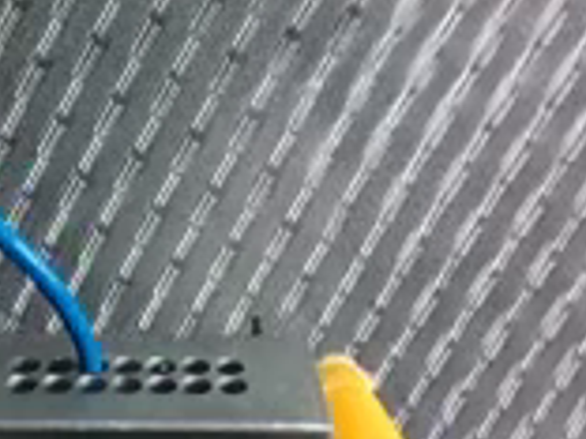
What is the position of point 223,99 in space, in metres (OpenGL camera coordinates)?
(-0.023, 0.039, -0.372)

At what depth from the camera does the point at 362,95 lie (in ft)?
1.24

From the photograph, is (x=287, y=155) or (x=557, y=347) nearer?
(x=287, y=155)

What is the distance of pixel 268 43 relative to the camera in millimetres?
367

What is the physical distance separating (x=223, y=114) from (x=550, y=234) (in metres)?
0.12

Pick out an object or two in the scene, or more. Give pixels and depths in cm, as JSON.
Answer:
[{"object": "perforated table", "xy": [535, 24], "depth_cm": 37.6}]

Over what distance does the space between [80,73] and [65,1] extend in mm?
24

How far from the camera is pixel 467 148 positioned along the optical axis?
1.271 feet

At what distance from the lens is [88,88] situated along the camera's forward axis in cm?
36.5

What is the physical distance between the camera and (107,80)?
1.197 feet

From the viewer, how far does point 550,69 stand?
1.251ft

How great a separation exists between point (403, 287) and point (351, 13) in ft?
0.32

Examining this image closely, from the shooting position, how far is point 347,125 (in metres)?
0.38

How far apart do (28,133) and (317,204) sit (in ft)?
0.33

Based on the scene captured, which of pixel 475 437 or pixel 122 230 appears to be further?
pixel 475 437

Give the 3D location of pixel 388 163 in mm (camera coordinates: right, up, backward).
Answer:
(31, 19, -386)

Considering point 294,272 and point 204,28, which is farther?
point 294,272

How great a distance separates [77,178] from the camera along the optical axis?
0.38m
